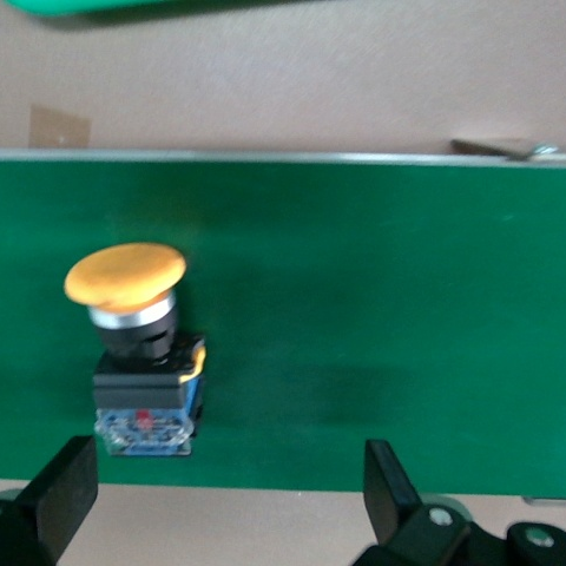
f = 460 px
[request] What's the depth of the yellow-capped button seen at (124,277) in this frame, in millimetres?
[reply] about 147 mm
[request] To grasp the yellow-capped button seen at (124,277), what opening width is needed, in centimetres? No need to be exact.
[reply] about 4 cm
